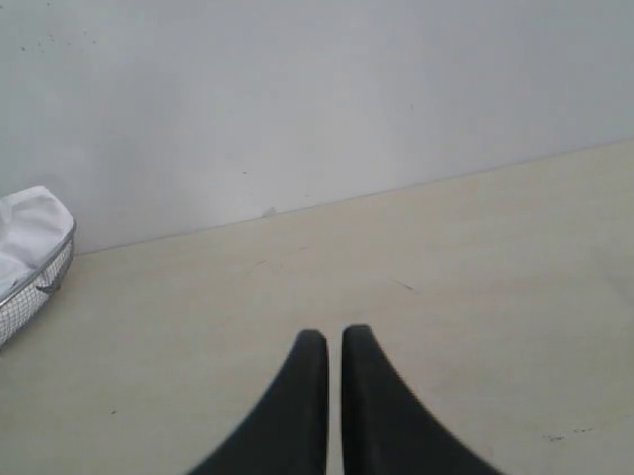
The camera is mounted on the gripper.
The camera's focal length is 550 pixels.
Operator: Length of the straight line joining pixel (x=490, y=299) and pixel (x=506, y=451) (m)? Leave out the unit.
Robot: 0.15
Operator: which one closer to camera, pixel (x=247, y=240) or pixel (x=181, y=350)?
Robot: pixel (x=181, y=350)
Operator: Of pixel (x=114, y=121) and pixel (x=490, y=299), is the latter farther from the camera? Return a boolean.
Robot: False
Operator: Distance of pixel (x=247, y=240) relative to pixel (x=374, y=373) (m)? Leave out the unit.
Robot: 0.59
Operator: From where the camera sits, does pixel (x=506, y=451) lie nearer than pixel (x=374, y=373)? Return a boolean.
Robot: False
Operator: If I'm looking through this camera, how far away is pixel (x=297, y=194) (m)? Leave out the unit.
Robot: 0.70
Operator: How far apart are pixel (x=297, y=194) and pixel (x=114, y=121) in real space, point to point (m)? Leave out the unit.
Robot: 0.23
